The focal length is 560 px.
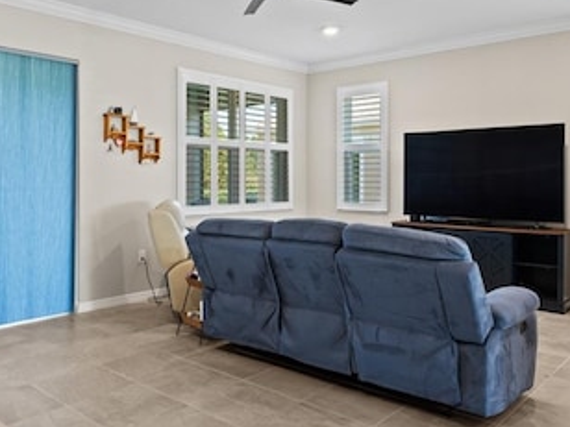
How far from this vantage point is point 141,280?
5707 mm

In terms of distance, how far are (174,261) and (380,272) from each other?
2557 millimetres

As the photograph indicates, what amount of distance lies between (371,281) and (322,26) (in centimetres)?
348

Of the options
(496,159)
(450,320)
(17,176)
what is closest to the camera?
(450,320)

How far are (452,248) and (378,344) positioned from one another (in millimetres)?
747

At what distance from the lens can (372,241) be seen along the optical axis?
2.94 metres

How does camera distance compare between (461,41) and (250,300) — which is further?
(461,41)

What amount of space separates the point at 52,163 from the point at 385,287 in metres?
3.38

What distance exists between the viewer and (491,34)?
5.86m

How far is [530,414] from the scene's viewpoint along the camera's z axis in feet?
9.97

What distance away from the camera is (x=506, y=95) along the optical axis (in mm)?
5860

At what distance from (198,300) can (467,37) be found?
402 cm

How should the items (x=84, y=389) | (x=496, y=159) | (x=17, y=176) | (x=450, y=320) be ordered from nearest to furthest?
1. (x=450, y=320)
2. (x=84, y=389)
3. (x=17, y=176)
4. (x=496, y=159)

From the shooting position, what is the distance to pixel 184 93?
5.97m

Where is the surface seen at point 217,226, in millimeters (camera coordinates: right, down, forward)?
(-458, 82, 3761)

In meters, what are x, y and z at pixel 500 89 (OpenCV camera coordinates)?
(2.28, -1.32, 5.90)

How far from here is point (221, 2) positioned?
15.9ft

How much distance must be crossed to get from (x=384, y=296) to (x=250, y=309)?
1.11 metres

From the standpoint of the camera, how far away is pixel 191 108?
614cm

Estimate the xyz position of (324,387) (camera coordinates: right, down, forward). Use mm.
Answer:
(237, 1039, 3409)

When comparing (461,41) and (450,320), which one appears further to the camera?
(461,41)

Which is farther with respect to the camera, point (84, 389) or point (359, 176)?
point (359, 176)

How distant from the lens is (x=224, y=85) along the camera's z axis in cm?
651
